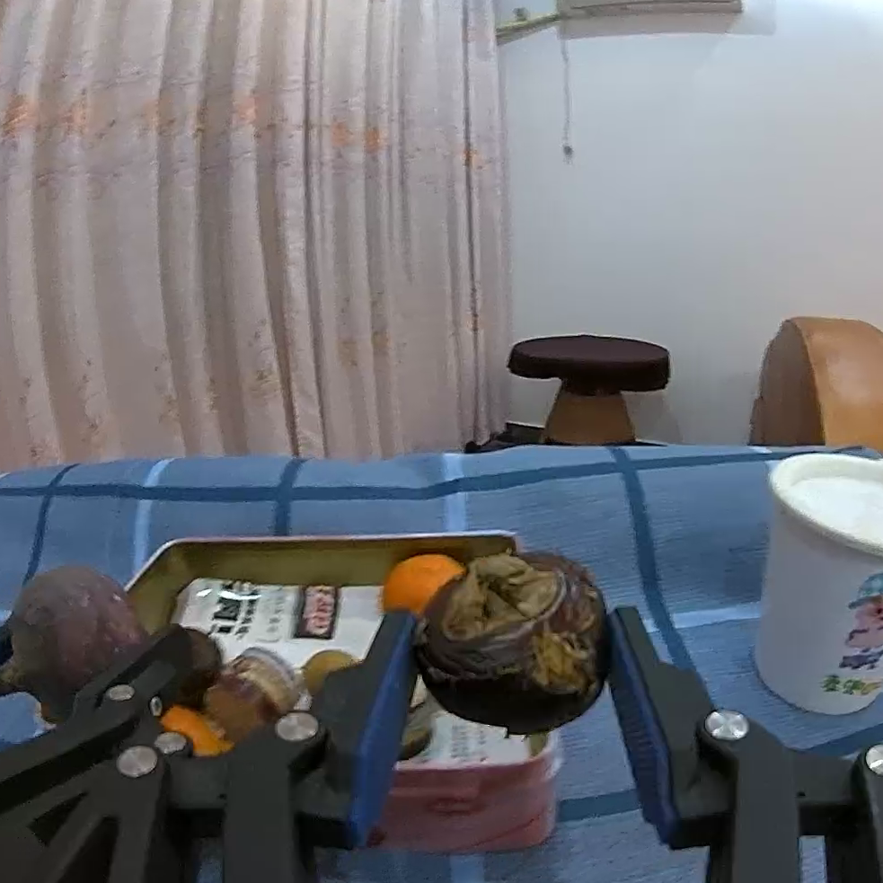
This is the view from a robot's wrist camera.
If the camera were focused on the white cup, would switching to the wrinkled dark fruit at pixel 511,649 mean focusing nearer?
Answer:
yes
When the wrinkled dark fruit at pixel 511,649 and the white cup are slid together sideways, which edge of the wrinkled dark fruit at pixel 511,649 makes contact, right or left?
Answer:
right
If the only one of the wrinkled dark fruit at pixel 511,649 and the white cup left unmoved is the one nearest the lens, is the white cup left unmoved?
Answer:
no
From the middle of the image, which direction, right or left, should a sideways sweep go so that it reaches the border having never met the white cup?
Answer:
left
